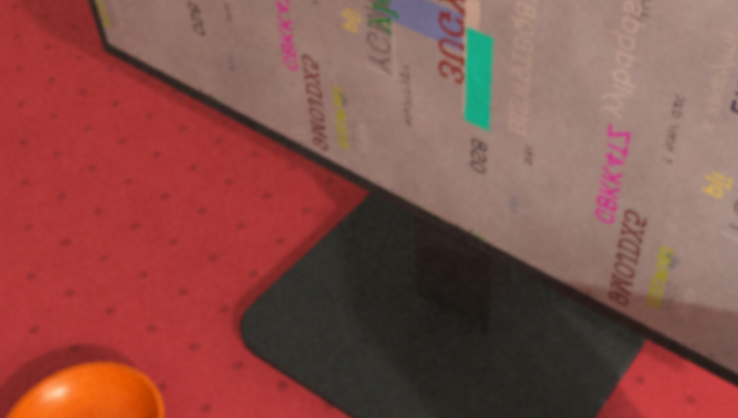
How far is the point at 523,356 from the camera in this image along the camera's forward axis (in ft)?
1.902

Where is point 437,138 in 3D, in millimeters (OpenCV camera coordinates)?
(35, -36, 487)

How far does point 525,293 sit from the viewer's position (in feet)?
2.011

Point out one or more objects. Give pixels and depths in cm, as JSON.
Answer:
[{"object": "monitor", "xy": [668, 67], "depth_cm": 36.4}]

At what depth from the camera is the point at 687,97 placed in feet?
1.202

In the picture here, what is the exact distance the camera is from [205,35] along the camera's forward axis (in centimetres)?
57.0

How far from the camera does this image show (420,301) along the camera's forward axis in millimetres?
614

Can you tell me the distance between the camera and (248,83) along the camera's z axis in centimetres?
57.2

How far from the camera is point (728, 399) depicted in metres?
0.560

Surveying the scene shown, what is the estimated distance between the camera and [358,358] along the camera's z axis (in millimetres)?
588

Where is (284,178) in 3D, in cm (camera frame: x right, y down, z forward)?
(-6.0, -2.3, 71.3)
